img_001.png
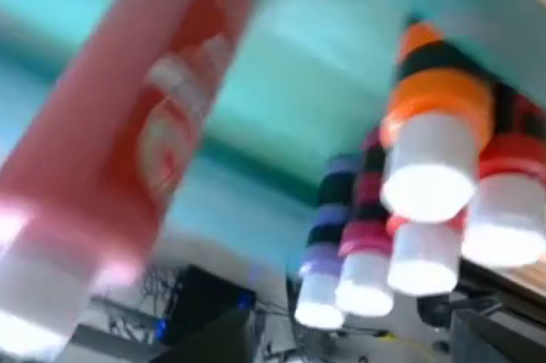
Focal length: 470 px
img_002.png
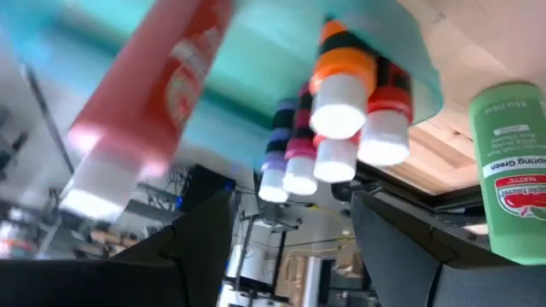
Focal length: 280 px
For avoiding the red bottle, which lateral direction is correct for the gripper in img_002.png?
Right.
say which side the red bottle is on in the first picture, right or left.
Left.
